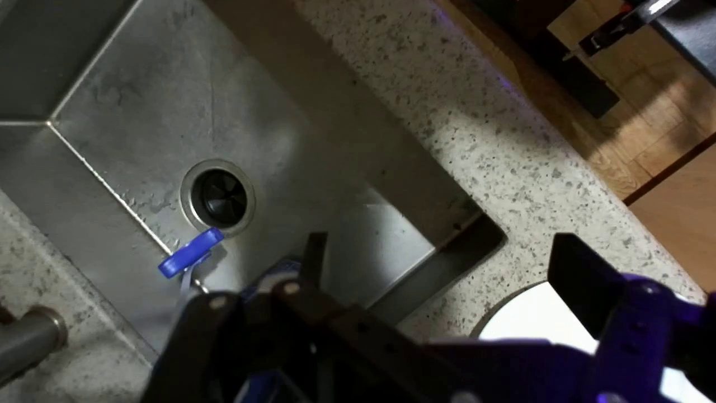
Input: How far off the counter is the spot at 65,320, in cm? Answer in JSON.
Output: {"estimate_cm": 0.0}
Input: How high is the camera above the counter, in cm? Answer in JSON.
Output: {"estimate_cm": 37.1}
